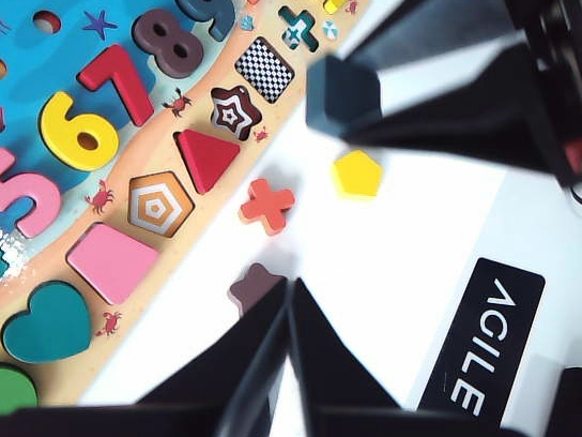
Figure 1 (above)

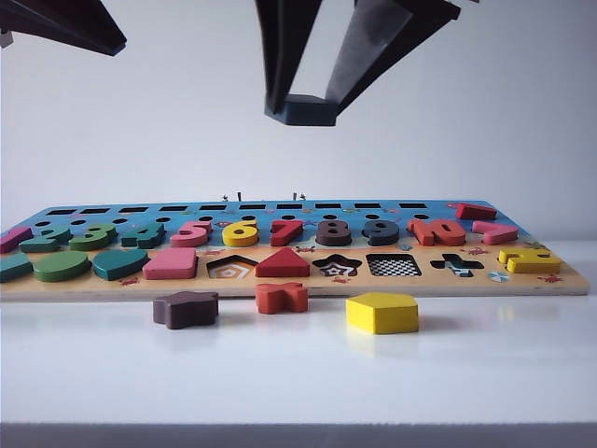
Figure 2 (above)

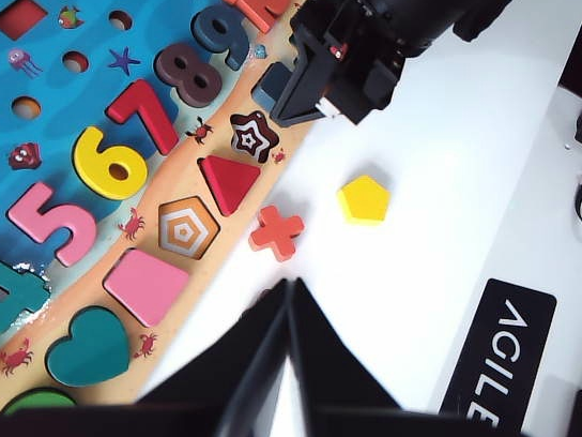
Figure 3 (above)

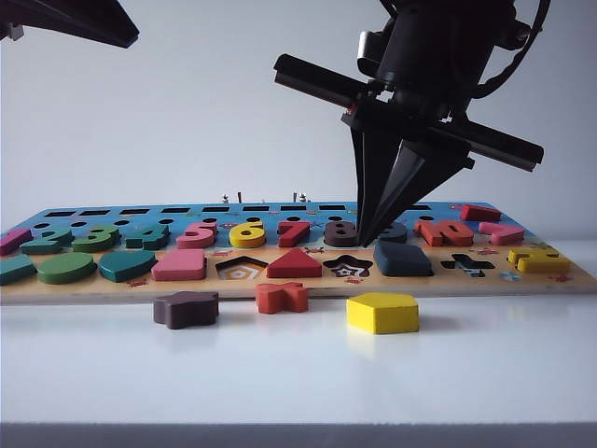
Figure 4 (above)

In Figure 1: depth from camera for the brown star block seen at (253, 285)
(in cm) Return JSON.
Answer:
{"estimate_cm": 29.9}
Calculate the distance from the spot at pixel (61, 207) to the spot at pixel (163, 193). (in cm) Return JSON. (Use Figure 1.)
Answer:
{"estimate_cm": 5.6}
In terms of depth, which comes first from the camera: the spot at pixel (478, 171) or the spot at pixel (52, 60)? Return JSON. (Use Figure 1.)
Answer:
{"estimate": "spot at pixel (52, 60)"}
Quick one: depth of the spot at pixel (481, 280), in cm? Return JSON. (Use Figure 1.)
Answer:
{"estimate_cm": 38.4}
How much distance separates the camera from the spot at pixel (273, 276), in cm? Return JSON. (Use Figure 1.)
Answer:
{"estimate_cm": 30.5}
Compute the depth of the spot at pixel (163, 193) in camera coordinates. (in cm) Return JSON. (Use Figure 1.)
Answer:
{"estimate_cm": 29.9}
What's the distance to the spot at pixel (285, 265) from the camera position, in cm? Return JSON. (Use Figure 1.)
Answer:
{"estimate_cm": 31.9}
